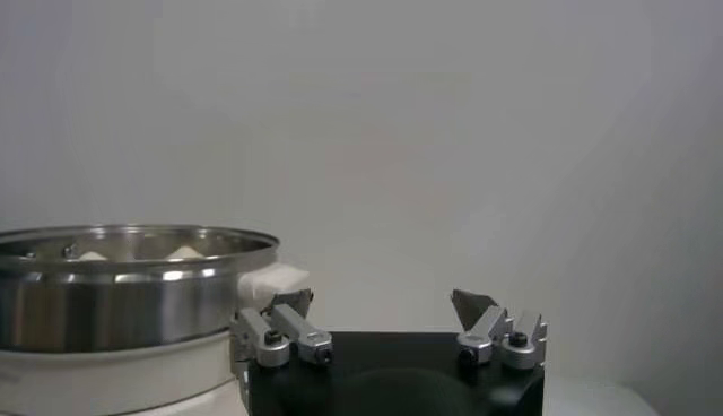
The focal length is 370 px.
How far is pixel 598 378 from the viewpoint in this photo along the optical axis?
612 millimetres

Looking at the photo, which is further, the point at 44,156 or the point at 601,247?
the point at 44,156

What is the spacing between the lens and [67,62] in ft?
2.67

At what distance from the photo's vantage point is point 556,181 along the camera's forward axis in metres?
0.61

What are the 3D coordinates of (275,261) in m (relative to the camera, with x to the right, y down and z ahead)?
(-0.105, 0.060, 0.427)

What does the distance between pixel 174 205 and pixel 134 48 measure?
34.5cm

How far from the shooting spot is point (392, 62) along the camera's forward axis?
66.6cm

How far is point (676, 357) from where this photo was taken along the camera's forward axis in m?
0.59

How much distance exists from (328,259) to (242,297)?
1.144 ft

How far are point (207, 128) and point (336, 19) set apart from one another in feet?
1.09

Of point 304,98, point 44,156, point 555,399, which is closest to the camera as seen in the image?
point 555,399

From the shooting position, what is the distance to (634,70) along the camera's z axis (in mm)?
585

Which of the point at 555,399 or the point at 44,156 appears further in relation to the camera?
the point at 44,156

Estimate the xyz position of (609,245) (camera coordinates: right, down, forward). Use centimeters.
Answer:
(40.0, 5.9, 60.2)

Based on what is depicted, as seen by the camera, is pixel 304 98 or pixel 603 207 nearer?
pixel 603 207

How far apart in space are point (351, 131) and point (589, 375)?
58.6 centimetres

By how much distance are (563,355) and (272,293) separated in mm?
529

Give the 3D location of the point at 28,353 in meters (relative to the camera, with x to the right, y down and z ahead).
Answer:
(-0.264, 0.112, 0.289)

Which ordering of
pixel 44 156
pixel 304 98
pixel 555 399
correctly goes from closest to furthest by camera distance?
pixel 555 399 → pixel 304 98 → pixel 44 156

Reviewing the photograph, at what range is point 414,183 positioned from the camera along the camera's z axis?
2.182ft

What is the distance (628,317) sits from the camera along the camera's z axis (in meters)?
0.60

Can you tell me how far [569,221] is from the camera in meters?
0.61

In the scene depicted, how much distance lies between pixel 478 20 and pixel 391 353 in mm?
641
